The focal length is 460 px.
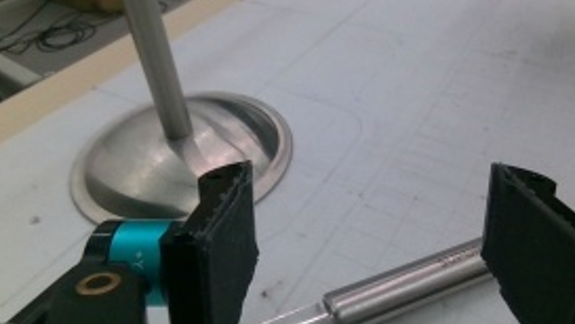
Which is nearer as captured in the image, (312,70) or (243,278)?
(243,278)

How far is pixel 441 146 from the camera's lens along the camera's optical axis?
0.31 meters

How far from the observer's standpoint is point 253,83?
0.39m

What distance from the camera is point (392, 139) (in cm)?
31.6

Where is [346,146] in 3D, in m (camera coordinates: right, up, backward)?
(0.041, 0.011, -0.315)

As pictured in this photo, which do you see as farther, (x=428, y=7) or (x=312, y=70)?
(x=428, y=7)

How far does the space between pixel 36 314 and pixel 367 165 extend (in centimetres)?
24.6

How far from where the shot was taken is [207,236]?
0.248ft

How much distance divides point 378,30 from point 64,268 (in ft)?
1.11

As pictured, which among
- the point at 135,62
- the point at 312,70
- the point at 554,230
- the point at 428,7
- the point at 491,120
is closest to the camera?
the point at 554,230

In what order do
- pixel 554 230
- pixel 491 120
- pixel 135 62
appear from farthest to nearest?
1. pixel 135 62
2. pixel 491 120
3. pixel 554 230

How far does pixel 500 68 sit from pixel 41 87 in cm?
39.8

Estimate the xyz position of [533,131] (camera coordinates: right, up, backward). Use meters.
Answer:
(0.175, 0.022, -0.311)

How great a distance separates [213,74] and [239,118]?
3.19 inches

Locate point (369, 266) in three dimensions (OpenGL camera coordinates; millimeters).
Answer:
(44, -55, -239)

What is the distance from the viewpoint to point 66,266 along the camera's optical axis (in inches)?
10.22

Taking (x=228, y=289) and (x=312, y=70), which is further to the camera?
(x=312, y=70)

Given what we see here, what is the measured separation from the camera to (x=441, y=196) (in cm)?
27.2

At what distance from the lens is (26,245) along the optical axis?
274 mm

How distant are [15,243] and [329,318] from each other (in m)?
0.19

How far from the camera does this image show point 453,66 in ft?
1.26

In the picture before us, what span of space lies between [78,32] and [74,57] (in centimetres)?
24.3

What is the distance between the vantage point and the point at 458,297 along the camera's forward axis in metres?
0.22
